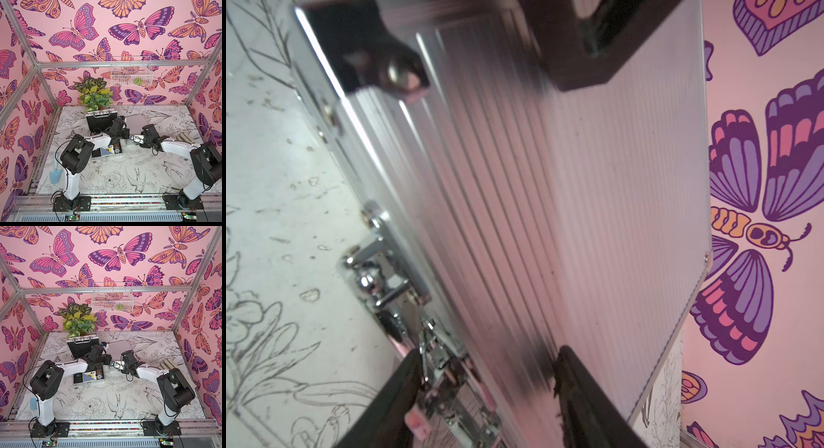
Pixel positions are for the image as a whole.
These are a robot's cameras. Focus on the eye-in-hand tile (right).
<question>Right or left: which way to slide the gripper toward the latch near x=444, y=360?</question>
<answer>Left.</answer>
